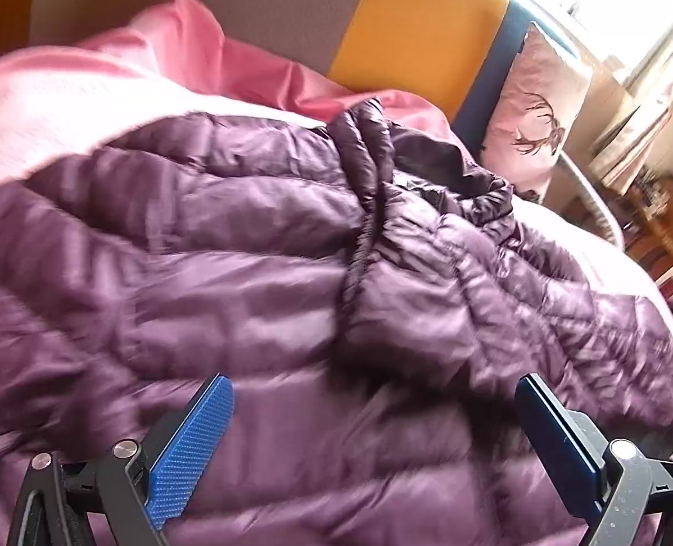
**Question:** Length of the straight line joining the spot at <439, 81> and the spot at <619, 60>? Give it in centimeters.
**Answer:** It's about 118.2 cm.

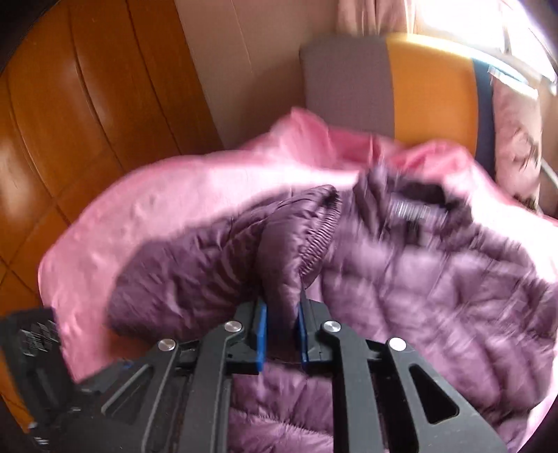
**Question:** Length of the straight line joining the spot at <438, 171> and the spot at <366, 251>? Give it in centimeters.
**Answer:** It's about 62.4 cm.

